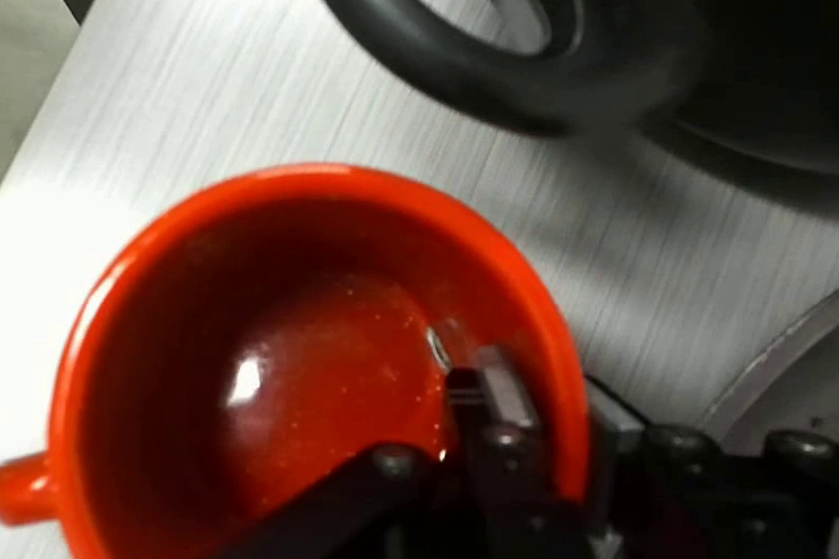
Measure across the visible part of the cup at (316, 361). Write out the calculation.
True size ≈ 9.5 cm
Endpoints: (47, 428), (553, 303)
Apparent size = √((553 − 47)² + (428 − 303)²) = 521 px
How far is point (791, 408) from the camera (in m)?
0.219
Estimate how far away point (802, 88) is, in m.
0.169
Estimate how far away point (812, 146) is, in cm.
19.0
